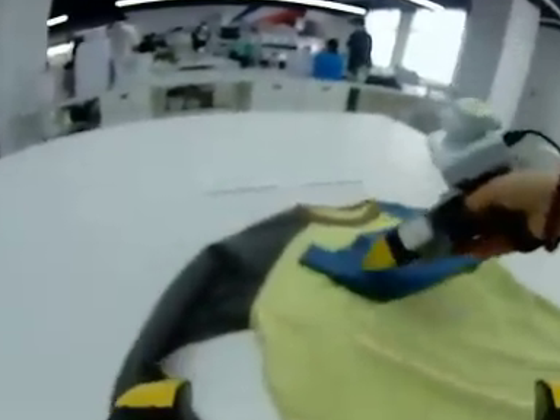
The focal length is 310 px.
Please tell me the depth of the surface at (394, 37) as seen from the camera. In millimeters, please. 5653 millimeters
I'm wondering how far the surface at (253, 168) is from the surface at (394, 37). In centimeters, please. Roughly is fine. 668 centimeters
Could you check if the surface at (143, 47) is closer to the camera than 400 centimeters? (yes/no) no
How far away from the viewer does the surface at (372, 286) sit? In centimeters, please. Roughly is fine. 31 centimeters
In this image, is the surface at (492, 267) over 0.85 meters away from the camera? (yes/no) no
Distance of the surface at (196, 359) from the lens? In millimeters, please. 234 millimeters
